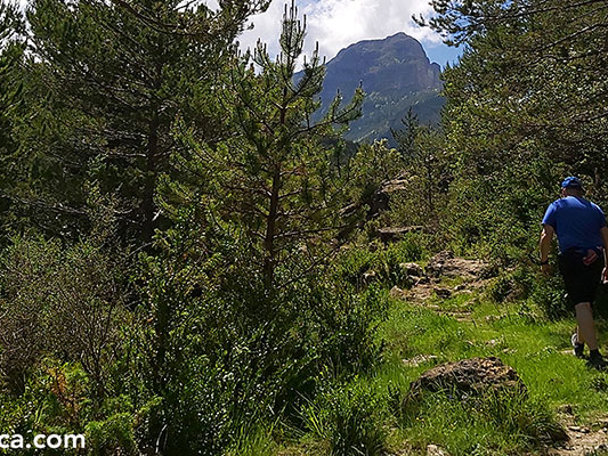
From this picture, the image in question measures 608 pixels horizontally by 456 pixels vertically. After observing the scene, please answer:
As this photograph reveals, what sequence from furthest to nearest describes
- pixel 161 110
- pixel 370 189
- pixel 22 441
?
pixel 161 110, pixel 370 189, pixel 22 441

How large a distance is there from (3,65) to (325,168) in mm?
9353

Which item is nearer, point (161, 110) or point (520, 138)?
point (520, 138)

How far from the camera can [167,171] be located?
1291 centimetres

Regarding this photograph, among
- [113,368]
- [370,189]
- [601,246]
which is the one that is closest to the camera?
[113,368]

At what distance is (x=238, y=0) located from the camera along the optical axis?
8.92 meters

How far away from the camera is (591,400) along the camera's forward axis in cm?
370

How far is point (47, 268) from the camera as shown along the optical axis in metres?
6.73

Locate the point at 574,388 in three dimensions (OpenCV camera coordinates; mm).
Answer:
(2187, 1303, 4014)

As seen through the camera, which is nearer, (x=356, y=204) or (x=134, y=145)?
(x=356, y=204)

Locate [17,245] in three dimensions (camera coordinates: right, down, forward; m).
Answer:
(-3.96, 0.25, 8.14)

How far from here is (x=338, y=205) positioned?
6238 millimetres

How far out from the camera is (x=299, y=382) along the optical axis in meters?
4.27

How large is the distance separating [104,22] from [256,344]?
1092cm

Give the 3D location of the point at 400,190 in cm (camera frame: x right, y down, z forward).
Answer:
(522, -197, 2775)

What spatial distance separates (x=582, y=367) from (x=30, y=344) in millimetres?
4913

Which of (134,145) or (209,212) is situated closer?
(209,212)

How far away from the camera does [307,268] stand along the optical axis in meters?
5.55

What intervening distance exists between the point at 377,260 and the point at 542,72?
6946 millimetres

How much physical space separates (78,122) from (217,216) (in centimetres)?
900

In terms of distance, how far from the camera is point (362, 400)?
128 inches

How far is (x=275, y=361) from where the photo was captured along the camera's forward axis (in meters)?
3.94

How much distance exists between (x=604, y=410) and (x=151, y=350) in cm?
307
